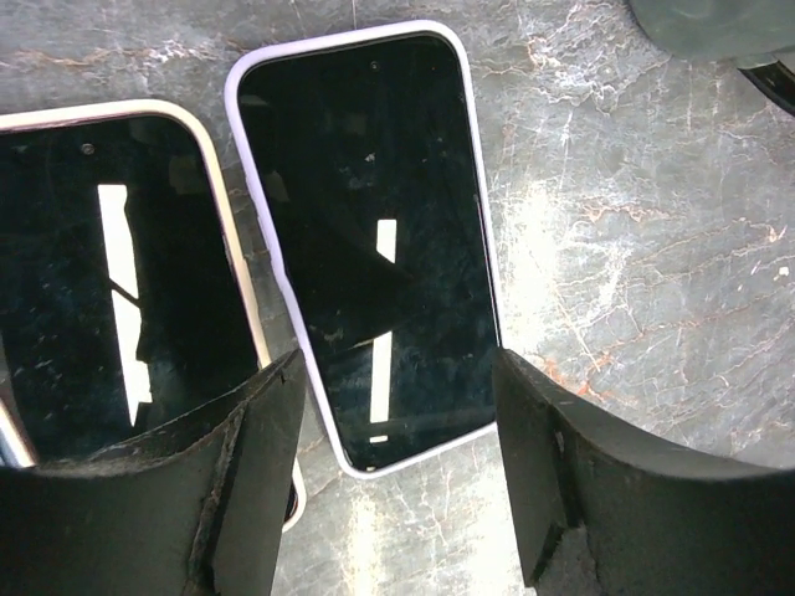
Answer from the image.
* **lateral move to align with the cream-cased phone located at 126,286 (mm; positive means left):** +78
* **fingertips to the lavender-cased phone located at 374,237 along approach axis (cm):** 4
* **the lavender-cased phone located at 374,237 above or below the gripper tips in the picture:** above
